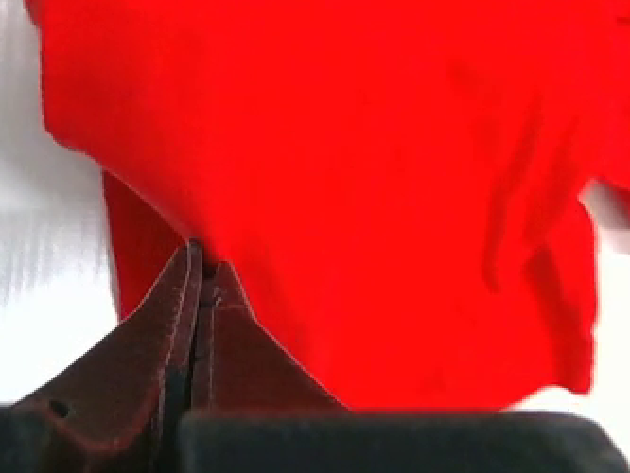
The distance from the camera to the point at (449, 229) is 21.7 cm.
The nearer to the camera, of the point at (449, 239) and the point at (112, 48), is the point at (112, 48).
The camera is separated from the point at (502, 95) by 20.2 cm.
